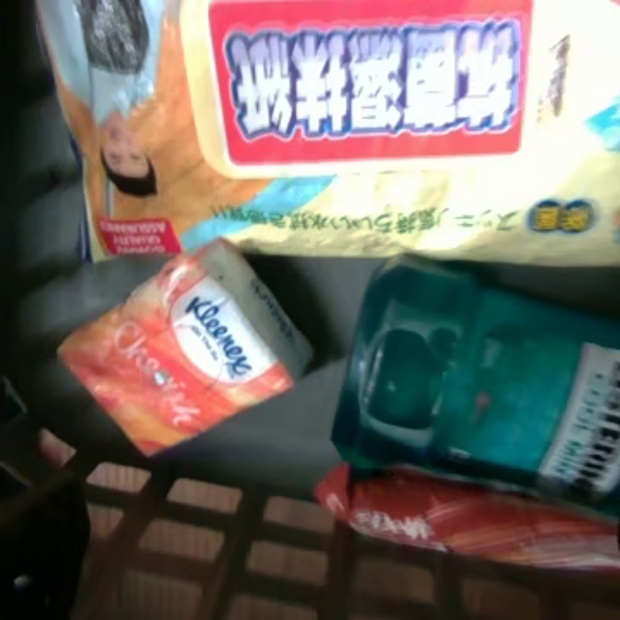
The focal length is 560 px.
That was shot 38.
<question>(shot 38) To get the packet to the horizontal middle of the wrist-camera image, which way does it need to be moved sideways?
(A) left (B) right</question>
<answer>(B) right</answer>
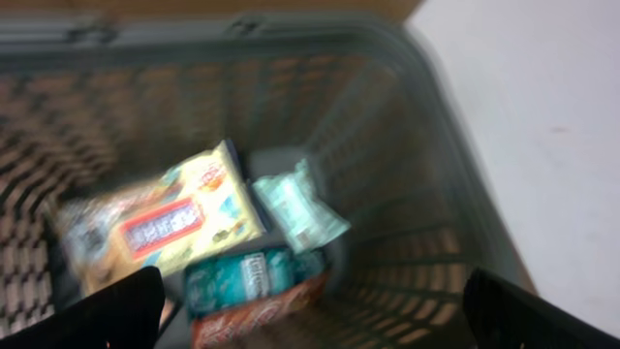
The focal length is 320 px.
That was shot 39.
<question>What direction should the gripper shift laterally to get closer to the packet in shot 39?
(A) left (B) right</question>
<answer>(A) left</answer>
